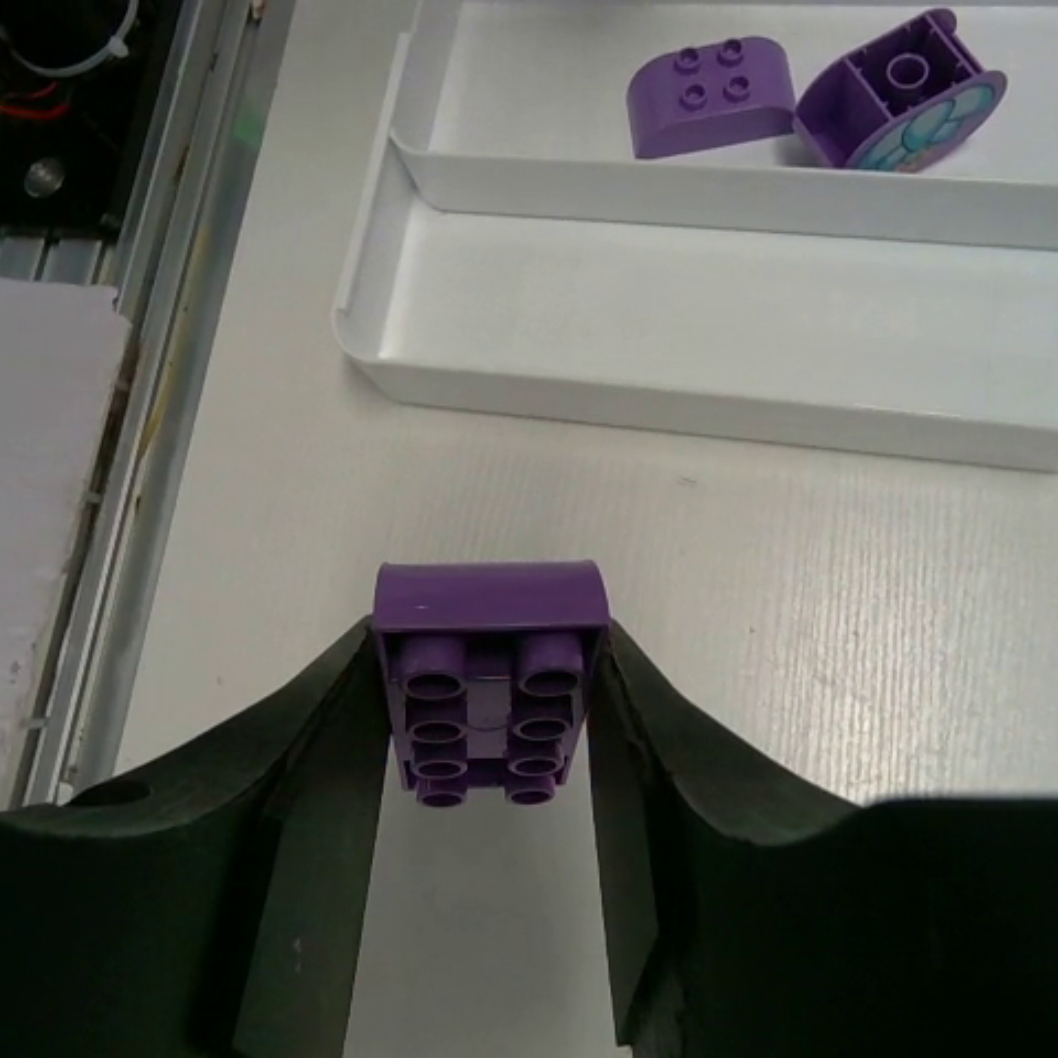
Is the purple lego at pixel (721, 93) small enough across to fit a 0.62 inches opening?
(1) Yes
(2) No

2

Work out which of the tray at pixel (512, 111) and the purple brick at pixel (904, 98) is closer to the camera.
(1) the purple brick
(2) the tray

1

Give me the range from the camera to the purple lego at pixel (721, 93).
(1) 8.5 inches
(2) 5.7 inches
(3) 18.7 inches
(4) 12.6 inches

4

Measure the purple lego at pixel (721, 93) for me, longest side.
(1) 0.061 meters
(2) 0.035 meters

1

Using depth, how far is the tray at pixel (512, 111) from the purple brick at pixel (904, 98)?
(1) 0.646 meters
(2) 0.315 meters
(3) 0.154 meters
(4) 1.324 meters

3

